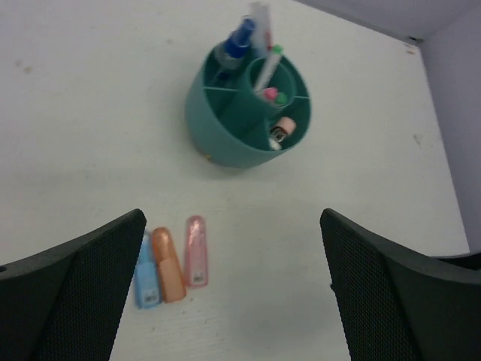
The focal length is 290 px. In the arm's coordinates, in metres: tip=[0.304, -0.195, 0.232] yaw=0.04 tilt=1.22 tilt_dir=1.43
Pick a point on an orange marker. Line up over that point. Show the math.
Orange marker: pixel (174, 291)
Where the gripper would land: (153, 260)
Offset right in the picture ≈ 0.026 m
Offset up in the picture ≈ -0.033 m
Picture right, in the arm's axes = (cos(yaw), sin(yaw)) = (cos(0.04), sin(0.04)) = (0.999, 0.040)
Picture up, in the arm's axes = (-sin(yaw), cos(yaw)) = (-0.040, 0.999)
Move = offset right × picture right + offset up × picture up = 0.026 × (0.999, 0.040) + (-0.033) × (-0.040, 0.999) = (0.027, -0.032) m
Goal = tip + move = (0.304, -0.195) + (0.027, -0.032) = (0.331, -0.227) m
Length of the move = √(0.027² + (-0.032)²) = 0.042 m
Lined up to begin with (within 0.02 m)? 0.042 ≥ 0.02, so no
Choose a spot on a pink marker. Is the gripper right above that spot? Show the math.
Pink marker: pixel (196, 241)
Where the gripper would land: (153, 260)
Offset right in the picture ≈ 0.048 m
Offset up in the picture ≈ 0.024 m
Picture right, in the arm's axes = (cos(yaw), sin(yaw)) = (cos(0.04), sin(0.04)) = (0.999, 0.040)
Picture up, in the arm's axes = (-sin(yaw), cos(yaw)) = (-0.040, 0.999)
Move = offset right × picture right + offset up × picture up = 0.048 × (0.999, 0.040) + 0.024 × (-0.040, 0.999) = (0.047, 0.026) m
Goal = tip + move = (0.304, -0.195) + (0.047, 0.026) = (0.351, -0.169) m
Length of the move = √(0.047² + 0.026²) = 0.054 m
Lined up (within 0.02 m)? 0.054 ≥ 0.02, so no
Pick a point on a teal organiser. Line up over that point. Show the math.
Teal organiser: pixel (231, 120)
Where the gripper would land: (153, 260)
Offset right in the picture ≈ 0.067 m
Offset up in the picture ≈ 0.165 m
Picture right, in the arm's axes = (cos(yaw), sin(yaw)) = (cos(0.04), sin(0.04)) = (0.999, 0.040)
Picture up, in the arm's axes = (-sin(yaw), cos(yaw)) = (-0.040, 0.999)
Move = offset right × picture right + offset up × picture up = 0.067 × (0.999, 0.040) + 0.165 × (-0.040, 0.999) = (0.060, 0.168) m
Goal = tip + move = (0.304, -0.195) + (0.060, 0.168) = (0.364, -0.027) m
Length of the move = √(0.060² + 0.168²) = 0.178 m
Lined up to begin with (within 0.02 m)? 0.178 ≥ 0.02, so no
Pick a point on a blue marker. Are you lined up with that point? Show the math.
Blue marker: pixel (229, 53)
Where the gripper would land: (153, 260)
Offset right in the picture ≈ 0.035 m
Offset up in the picture ≈ 0.202 m
Picture right, in the arm's axes = (cos(yaw), sin(yaw)) = (cos(0.04), sin(0.04)) = (0.999, 0.040)
Picture up, in the arm's axes = (-sin(yaw), cos(yaw)) = (-0.040, 0.999)
Move = offset right × picture right + offset up × picture up = 0.035 × (0.999, 0.040) + 0.202 × (-0.040, 0.999) = (0.027, 0.203) m
Goal = tip + move = (0.304, -0.195) + (0.027, 0.203) = (0.331, 0.008) m
Length of the move = √(0.027² + 0.203²) = 0.205 m
Lined up (within 0.02 m)? 0.205 ≥ 0.02, so no
